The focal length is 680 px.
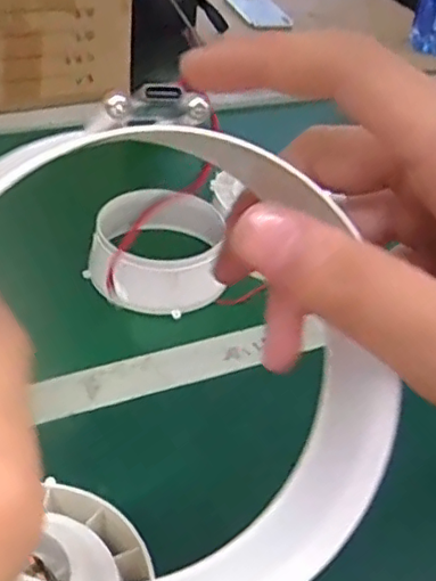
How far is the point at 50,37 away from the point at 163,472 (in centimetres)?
55.8

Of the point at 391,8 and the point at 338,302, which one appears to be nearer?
the point at 338,302

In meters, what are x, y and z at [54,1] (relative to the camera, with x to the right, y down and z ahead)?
(-0.181, -0.318, 0.756)

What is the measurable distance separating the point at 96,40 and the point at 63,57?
0.146ft

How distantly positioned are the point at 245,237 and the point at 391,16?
3.699 ft

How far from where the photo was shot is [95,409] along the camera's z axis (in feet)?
1.582

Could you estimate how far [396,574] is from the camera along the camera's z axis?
38.0 cm

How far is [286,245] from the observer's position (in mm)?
152

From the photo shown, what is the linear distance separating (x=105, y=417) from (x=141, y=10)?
715 millimetres

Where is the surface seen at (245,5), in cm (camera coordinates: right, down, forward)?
(4.6, -47.5, 114.5)

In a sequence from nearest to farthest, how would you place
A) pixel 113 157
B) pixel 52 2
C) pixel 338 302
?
pixel 338 302
pixel 52 2
pixel 113 157

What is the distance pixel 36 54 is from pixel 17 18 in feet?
0.146

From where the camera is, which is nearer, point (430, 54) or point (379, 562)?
point (379, 562)

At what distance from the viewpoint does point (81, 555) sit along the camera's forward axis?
0.336 metres

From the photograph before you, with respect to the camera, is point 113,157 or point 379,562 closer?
point 379,562

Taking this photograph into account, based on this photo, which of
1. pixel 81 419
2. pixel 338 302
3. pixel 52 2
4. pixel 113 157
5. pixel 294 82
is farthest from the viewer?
pixel 113 157

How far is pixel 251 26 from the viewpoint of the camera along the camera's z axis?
111.0 centimetres

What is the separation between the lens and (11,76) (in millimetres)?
787

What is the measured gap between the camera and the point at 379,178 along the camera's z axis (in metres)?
0.196

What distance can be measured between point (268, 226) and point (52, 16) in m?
0.705

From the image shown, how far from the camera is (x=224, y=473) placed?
404 millimetres

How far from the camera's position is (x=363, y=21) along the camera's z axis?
3.627 ft

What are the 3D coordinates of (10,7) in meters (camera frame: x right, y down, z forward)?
(-0.223, -0.305, 0.739)
